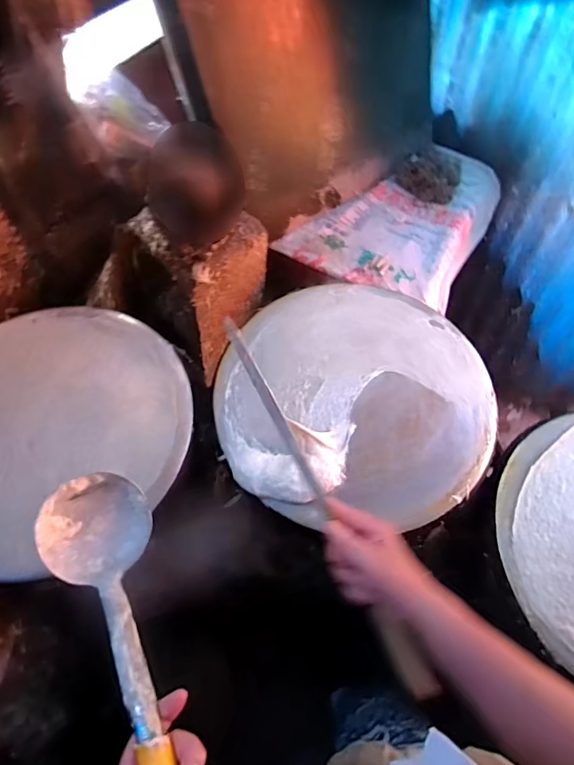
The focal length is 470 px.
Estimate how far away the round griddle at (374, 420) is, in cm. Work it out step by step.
Endpoints: (212, 407), (498, 407)
Real size ≈ 39.1 cm
Apparent size = 498 − 212 = 286 px
Depth = focal length × real size / apparent size = 470 × 39.1 / 286 = 64.3 cm
